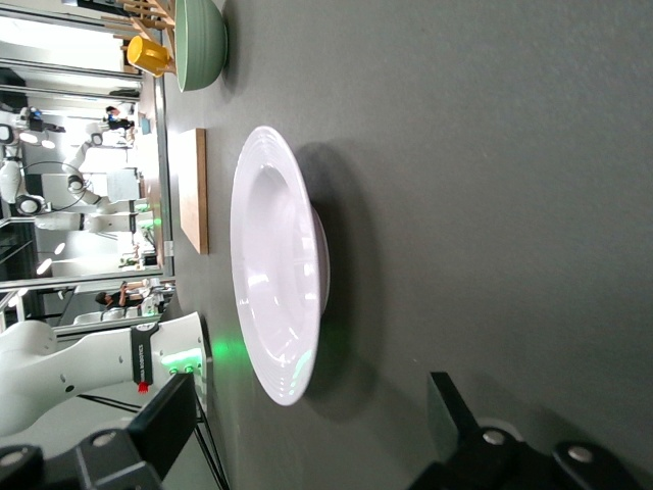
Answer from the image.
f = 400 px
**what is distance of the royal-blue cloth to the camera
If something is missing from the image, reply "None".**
None

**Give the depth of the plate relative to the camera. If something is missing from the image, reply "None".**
36.7 cm

